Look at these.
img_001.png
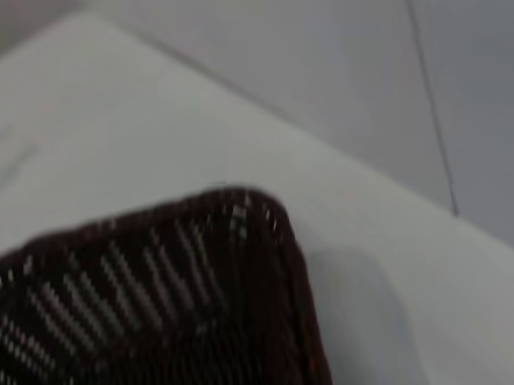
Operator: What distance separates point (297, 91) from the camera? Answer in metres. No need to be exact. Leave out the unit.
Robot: 0.53
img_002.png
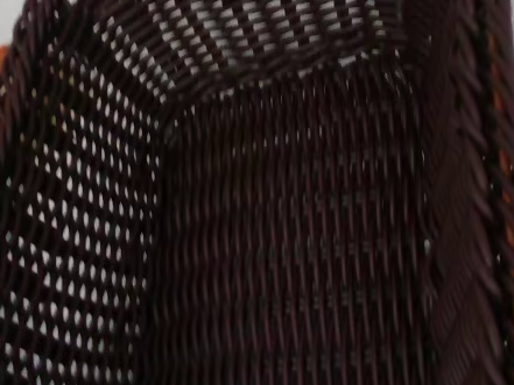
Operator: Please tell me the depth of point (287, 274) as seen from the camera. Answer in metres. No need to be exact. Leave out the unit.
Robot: 0.32
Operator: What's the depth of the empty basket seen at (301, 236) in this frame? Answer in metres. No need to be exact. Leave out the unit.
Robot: 0.33
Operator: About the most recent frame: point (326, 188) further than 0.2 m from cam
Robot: yes
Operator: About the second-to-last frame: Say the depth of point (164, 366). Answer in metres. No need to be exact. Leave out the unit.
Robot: 0.45
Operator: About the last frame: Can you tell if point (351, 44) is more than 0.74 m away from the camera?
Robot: no
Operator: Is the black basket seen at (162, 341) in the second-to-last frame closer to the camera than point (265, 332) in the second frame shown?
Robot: no
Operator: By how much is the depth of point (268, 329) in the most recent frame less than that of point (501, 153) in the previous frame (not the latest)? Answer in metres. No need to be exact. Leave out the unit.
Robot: 0.06
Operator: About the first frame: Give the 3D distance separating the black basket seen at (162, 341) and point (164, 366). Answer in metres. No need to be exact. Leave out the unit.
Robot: 0.02
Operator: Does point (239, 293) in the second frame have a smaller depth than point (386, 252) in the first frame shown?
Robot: yes
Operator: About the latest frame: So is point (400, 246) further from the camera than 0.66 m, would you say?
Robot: no
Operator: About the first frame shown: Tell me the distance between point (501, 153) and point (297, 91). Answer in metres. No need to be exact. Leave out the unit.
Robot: 0.20
